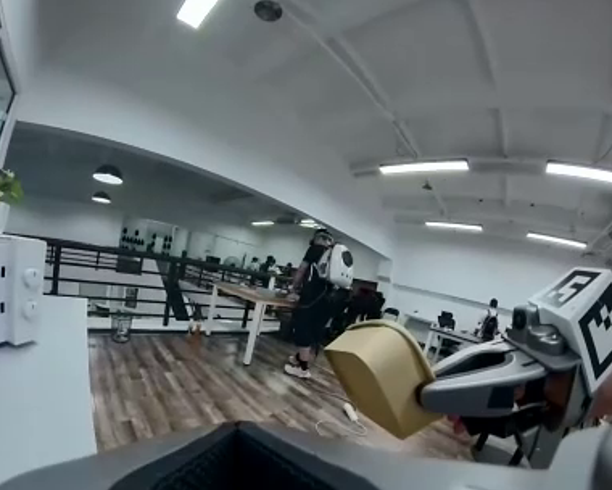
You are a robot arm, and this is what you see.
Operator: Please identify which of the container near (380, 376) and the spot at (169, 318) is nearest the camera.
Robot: The container near (380, 376)
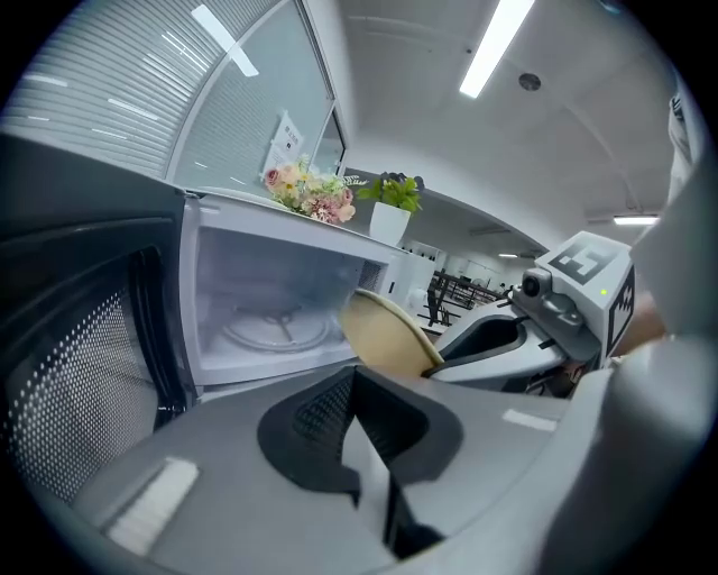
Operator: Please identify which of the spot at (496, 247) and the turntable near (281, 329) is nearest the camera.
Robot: The turntable near (281, 329)
